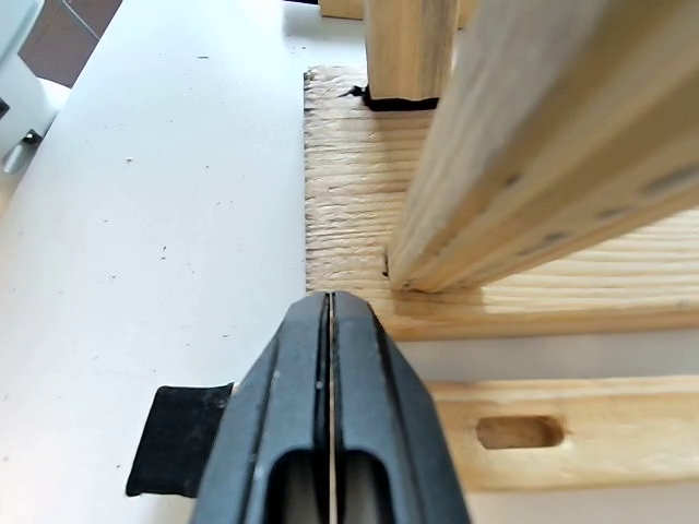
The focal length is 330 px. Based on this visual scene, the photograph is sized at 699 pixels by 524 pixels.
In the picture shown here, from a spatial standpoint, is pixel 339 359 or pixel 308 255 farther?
pixel 308 255

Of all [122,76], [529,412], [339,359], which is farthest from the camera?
[122,76]

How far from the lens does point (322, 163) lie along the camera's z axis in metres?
0.140

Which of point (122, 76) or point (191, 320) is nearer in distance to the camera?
point (191, 320)

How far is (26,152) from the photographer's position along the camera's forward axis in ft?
0.584

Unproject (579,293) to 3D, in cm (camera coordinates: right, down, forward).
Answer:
(8.1, 0.4, 11.4)

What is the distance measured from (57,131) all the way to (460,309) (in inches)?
9.09

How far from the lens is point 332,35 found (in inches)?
8.26

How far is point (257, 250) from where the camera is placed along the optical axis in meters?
0.150

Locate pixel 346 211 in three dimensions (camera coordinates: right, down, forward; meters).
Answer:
(0.001, -0.027, 0.130)

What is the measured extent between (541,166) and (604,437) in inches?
3.78

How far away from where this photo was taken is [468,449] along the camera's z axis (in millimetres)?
98

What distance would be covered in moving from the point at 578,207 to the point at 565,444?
0.082 meters

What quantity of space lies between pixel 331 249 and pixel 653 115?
0.313ft

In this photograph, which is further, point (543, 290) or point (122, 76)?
point (122, 76)

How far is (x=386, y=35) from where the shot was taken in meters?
0.128

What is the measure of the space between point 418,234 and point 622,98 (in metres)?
0.044

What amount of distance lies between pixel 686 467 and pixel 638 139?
11.2 centimetres

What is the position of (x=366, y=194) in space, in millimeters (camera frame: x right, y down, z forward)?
(9, -35, 133)

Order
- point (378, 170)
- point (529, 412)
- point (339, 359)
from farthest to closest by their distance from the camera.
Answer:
point (378, 170) → point (529, 412) → point (339, 359)

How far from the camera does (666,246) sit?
120 millimetres

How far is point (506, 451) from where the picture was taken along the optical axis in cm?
9.9

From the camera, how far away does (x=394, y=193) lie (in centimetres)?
13.3
